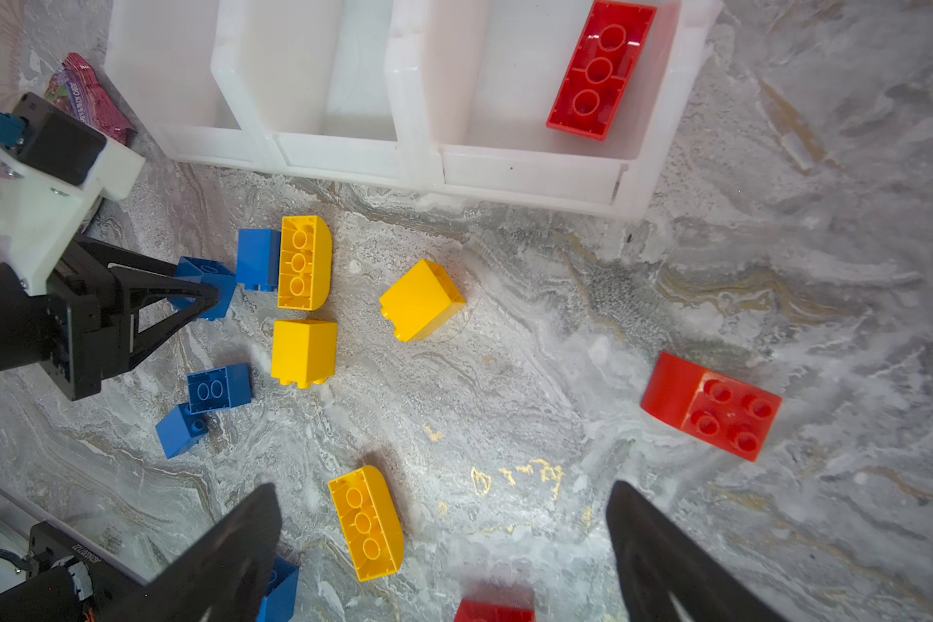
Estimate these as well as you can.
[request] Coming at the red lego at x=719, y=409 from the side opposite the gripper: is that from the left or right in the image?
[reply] right
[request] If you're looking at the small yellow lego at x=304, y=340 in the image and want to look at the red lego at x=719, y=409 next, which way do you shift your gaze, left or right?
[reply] right
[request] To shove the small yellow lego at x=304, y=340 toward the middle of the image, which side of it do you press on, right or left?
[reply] left
